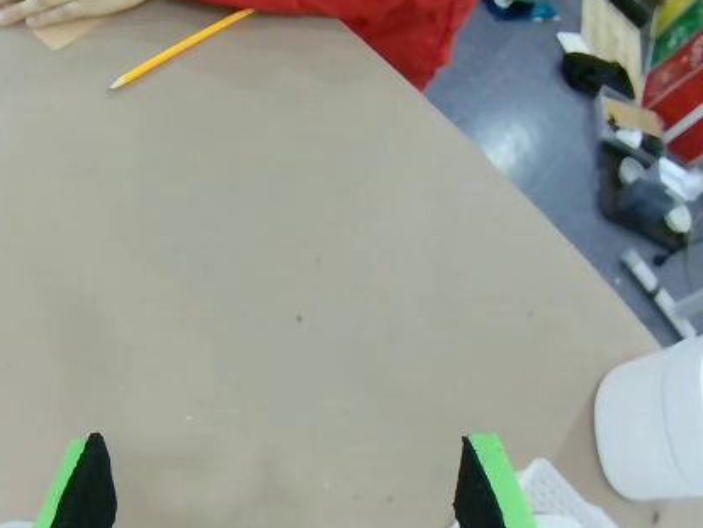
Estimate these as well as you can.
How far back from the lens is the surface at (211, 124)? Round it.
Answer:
20in
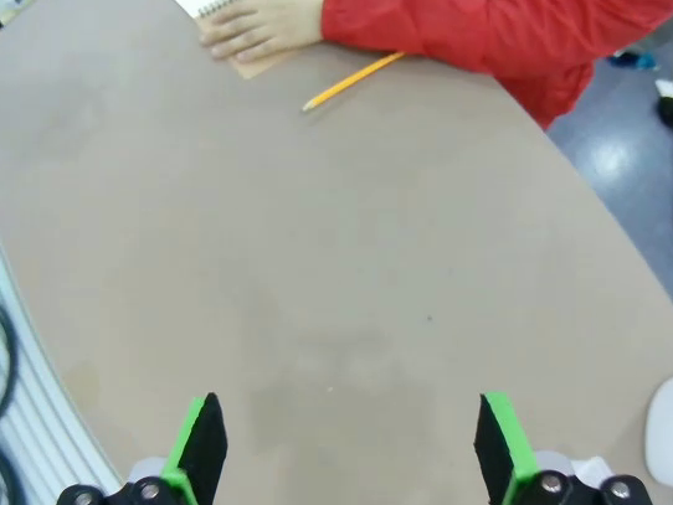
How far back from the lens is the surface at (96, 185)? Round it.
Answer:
18in
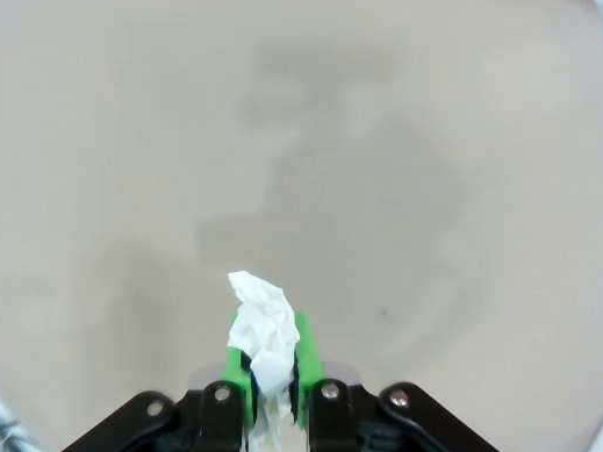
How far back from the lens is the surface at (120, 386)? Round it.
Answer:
11in
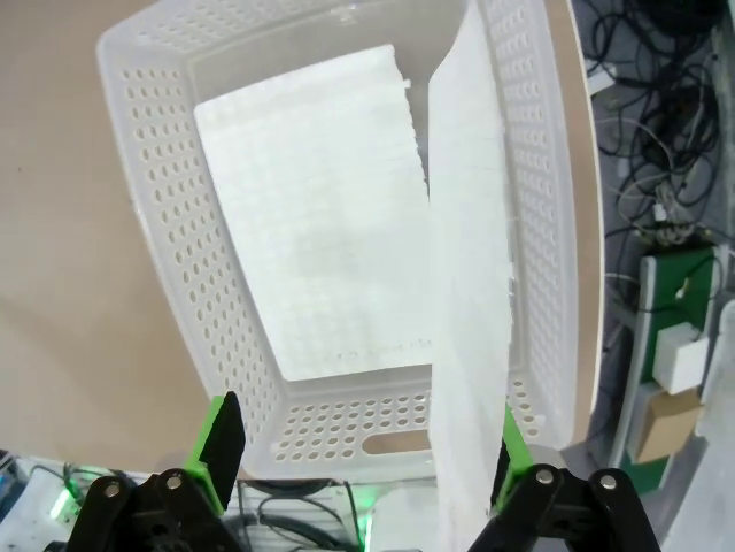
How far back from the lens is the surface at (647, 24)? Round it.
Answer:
32in
